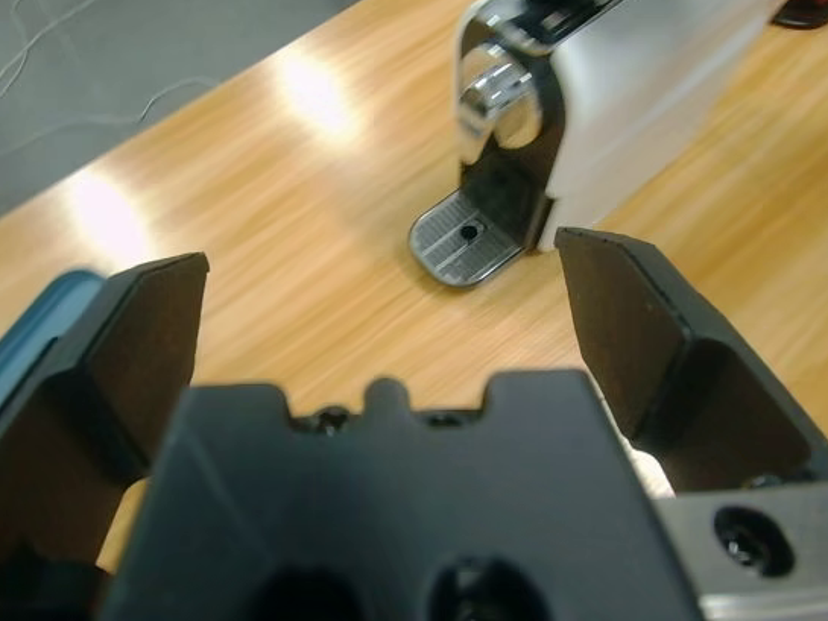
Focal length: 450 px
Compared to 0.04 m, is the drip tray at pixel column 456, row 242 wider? Yes
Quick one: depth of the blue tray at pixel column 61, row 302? About 0.451 m
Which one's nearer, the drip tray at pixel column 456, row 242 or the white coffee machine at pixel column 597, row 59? The white coffee machine
